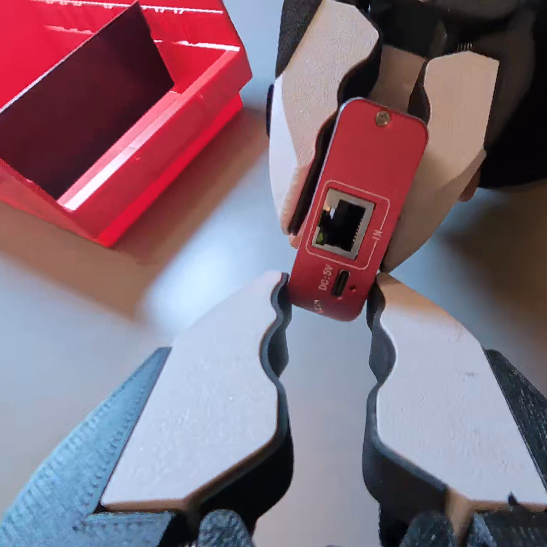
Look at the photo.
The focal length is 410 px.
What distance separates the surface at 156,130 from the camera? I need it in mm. 329 millimeters
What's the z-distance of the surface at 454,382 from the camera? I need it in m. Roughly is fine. 0.08 meters
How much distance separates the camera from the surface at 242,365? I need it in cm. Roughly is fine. 9 centimeters
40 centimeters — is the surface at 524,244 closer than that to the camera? yes
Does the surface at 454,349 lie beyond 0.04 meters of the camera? yes
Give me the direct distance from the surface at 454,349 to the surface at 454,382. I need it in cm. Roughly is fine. 1 centimeter
